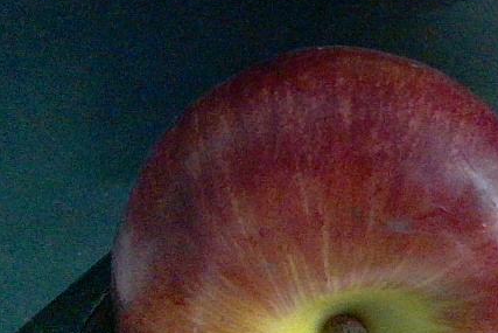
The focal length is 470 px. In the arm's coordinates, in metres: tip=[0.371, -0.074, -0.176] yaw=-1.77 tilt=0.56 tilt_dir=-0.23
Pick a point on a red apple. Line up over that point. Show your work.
Red apple: at (349, 238)
Where the gripper would land: (332, 241)
Gap right in the image ≈ -0.002 m
Gap up in the image ≈ 0.007 m
Image right, in the arm's axes = (cos(yaw), sin(yaw)) = (cos(-1.77), sin(-1.77)) = (-0.198, -0.980)
Image up, in the arm's axes = (-sin(yaw), cos(yaw)) = (0.980, -0.198)
Move = gap right · image right + gap up · image up = -0.002 · (-0.198, -0.980) + 0.007 · (0.980, -0.198) = (0.007, 0.001) m
New position = tip + move = (0.371, -0.074) + (0.007, 0.001) = (0.378, -0.073) m
Length of the move = √(0.007² + 0.001²) = 0.007 m
Lined up before moving (within 0.02 m)? 0.007 < 0.02, so yes
